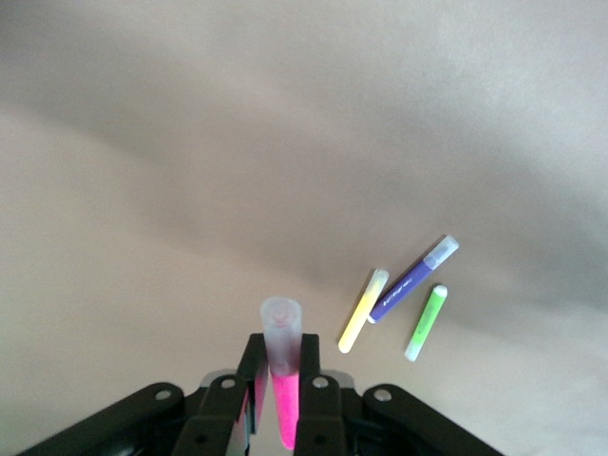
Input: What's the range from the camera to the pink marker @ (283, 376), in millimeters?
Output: Approx. 150 mm.
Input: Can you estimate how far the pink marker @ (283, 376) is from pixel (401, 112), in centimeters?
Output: Approx. 20.6 cm.
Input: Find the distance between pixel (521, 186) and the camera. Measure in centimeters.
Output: Approx. 32.5 cm.
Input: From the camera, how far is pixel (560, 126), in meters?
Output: Approx. 0.292 m.
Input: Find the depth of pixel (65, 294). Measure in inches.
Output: Approx. 13.7 in.
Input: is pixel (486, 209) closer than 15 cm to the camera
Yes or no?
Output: No.
